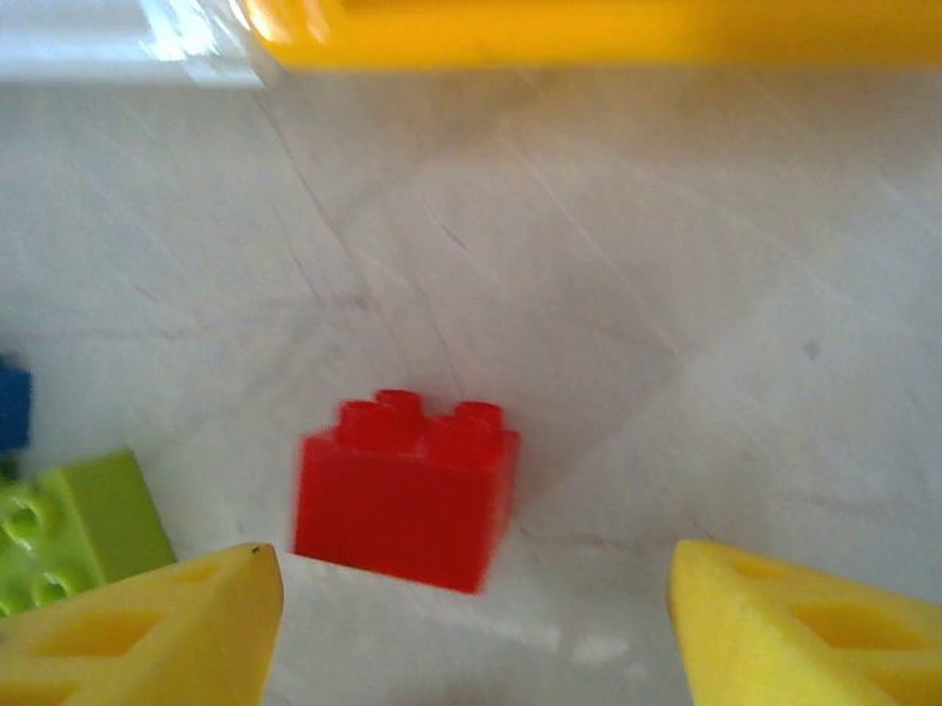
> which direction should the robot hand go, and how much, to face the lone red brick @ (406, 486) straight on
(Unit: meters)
Left 0.010 metres / up 0.015 metres
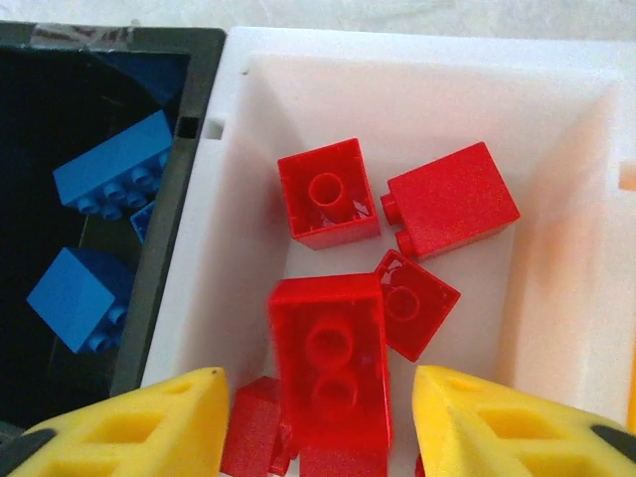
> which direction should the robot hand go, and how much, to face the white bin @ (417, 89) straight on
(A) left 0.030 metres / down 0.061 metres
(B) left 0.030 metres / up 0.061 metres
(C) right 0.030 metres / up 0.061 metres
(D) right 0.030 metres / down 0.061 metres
(C) right 0.030 metres / up 0.061 metres
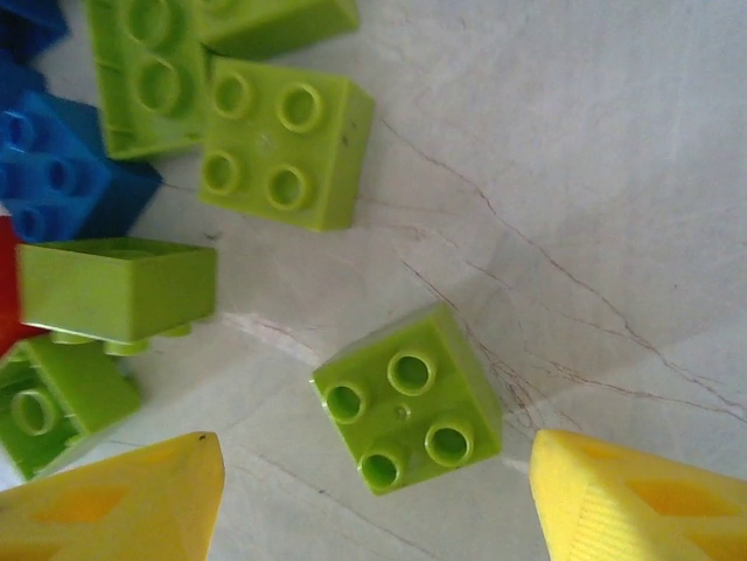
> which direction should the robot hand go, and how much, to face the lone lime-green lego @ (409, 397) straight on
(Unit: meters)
Right 0.007 metres / up 0.009 metres
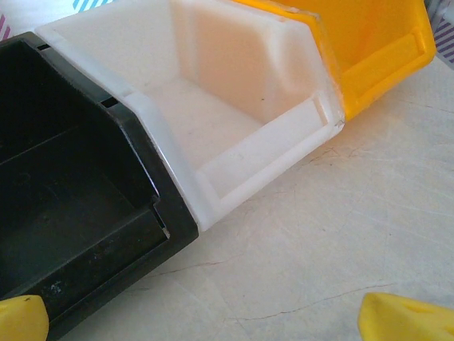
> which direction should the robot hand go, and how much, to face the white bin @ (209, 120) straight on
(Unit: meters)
Right 0.008 metres / up 0.011 metres
